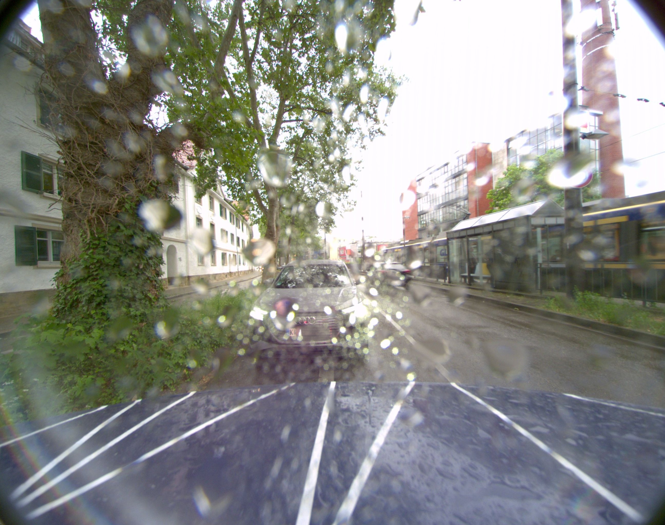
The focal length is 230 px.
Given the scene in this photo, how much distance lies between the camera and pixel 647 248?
22.4ft

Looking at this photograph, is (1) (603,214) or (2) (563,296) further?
(1) (603,214)

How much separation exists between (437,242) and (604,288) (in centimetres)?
1145

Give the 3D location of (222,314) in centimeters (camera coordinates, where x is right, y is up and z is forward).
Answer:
(-312, -140, 655)

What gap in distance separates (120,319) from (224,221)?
2951 cm

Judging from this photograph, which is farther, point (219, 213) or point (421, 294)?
point (219, 213)

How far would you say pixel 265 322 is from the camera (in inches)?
125

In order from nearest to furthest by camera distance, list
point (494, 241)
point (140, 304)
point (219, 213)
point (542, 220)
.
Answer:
point (140, 304) < point (542, 220) < point (494, 241) < point (219, 213)

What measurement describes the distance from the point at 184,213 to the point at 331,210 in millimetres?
12585

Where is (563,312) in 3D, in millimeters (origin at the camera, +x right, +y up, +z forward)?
(5809, -1211, 5922)

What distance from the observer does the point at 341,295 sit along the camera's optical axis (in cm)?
409

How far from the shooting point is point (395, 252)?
81.2 ft

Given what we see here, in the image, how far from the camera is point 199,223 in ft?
74.3

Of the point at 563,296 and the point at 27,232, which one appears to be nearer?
the point at 563,296

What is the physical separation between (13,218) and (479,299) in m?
17.5

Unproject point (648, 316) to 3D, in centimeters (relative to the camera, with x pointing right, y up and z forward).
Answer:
(684, -111, 507)

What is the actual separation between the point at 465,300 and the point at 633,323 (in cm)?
451

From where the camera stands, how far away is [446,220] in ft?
126

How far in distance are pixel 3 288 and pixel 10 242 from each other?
5.54 feet

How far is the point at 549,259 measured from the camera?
25.4 ft

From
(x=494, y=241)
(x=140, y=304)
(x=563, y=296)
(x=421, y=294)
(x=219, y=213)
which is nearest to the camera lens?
(x=140, y=304)

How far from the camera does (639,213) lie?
6991 millimetres

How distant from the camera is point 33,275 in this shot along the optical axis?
9291 millimetres
